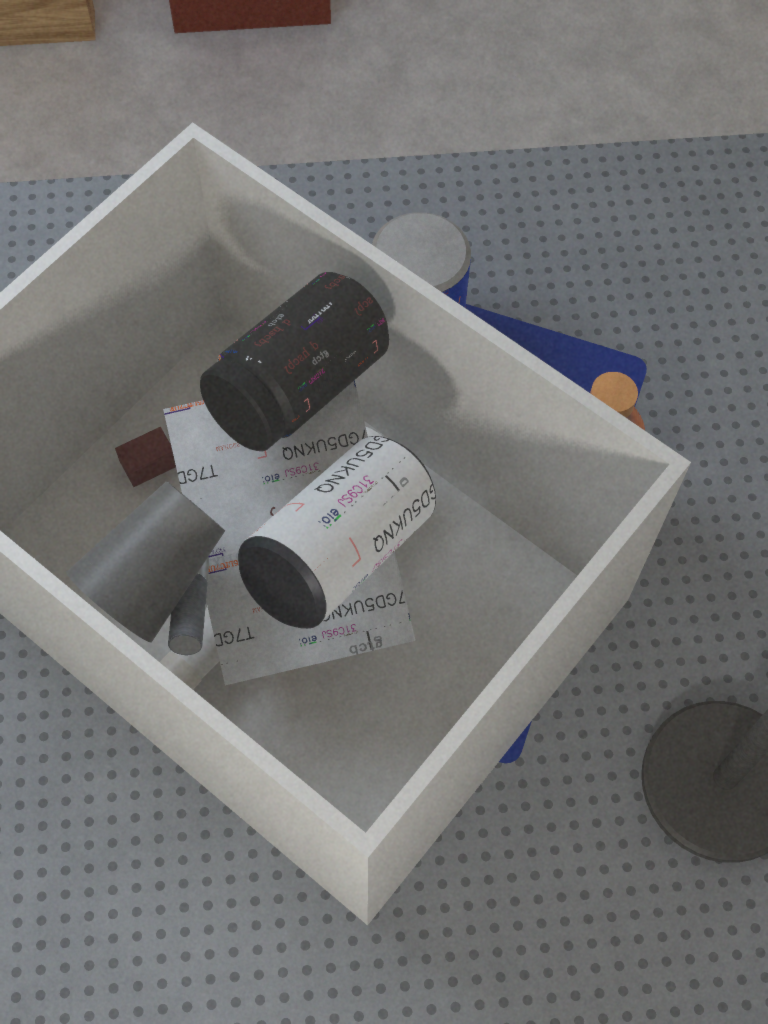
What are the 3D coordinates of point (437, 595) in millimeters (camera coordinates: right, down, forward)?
(39, 61, 1020)

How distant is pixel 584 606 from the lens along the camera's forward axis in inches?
32.58

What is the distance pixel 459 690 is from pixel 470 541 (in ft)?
0.382

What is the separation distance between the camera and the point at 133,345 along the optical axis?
3.371 feet

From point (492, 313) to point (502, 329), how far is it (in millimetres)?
17

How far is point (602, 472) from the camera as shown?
886mm

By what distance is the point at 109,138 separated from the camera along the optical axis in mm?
2311

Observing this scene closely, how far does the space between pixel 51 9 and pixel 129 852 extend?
1.791m

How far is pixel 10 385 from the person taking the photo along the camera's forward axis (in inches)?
36.45

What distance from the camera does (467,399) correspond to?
0.937m

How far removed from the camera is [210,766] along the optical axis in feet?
2.841

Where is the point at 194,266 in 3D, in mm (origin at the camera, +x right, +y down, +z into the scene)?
(-140, -182, 1030)

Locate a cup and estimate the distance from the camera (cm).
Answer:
(148,561), 83.1 cm

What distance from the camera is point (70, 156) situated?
7.525ft

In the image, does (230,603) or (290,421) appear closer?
(290,421)

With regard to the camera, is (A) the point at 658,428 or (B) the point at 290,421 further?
(A) the point at 658,428

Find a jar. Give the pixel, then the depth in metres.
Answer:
(295, 361), 0.844 metres

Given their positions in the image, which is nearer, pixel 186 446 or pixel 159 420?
pixel 186 446

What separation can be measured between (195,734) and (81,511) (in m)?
0.294
